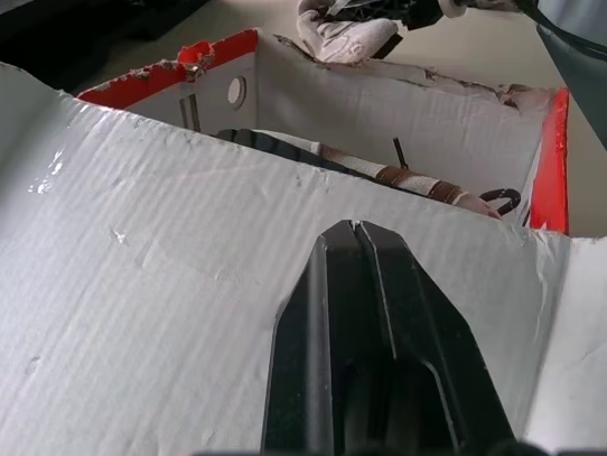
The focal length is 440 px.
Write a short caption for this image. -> A black gripper points toward an open cardboard box with torn red edges.
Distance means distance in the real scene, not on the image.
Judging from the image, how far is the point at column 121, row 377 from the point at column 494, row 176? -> Looks like 20.6 centimeters.
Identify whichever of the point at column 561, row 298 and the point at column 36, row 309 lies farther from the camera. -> The more distant is the point at column 36, row 309.
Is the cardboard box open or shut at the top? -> The box is open at the top.
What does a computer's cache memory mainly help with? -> Faster access to frequently used data
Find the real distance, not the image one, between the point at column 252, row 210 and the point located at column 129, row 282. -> Estimated: 4.2 centimeters.
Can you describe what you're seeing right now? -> A black gripper is in front of a pale cardboard panel, and behind the panel is a worn, red-edged box holding a few items, with a white-gloved or white-covered object and some dark equipment at the top.
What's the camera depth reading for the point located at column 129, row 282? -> Depth: 13.1 centimeters.
